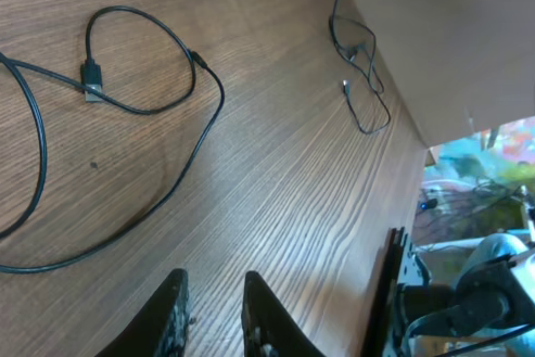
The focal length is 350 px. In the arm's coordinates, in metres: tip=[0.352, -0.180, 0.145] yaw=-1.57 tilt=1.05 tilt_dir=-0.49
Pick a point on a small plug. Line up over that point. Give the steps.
Small plug: at (92, 79)
Going straight down, the gripper lands at: (42, 300)
Offset right in the picture ≈ 0.002 m
Offset up in the picture ≈ 0.158 m
Picture right, in the arm's axes = (cos(yaw), sin(yaw)) = (cos(-1.57), sin(-1.57)) = (0.001, -1.000)
Picture up, in the arm's axes = (-sin(yaw), cos(yaw)) = (1.000, 0.001)
Move = offset right × picture right + offset up × picture up = 0.002 × (0.001, -1.000) + 0.158 × (1.000, 0.001) = (0.158, -0.002) m
New position = tip + move = (0.352, -0.180) + (0.158, -0.002) = (0.510, -0.182) m
Length of the move = √(0.158² + (-0.002)²) = 0.158 m
Lined up already (within 0.02 m)? 0.158 ≥ 0.02, so no
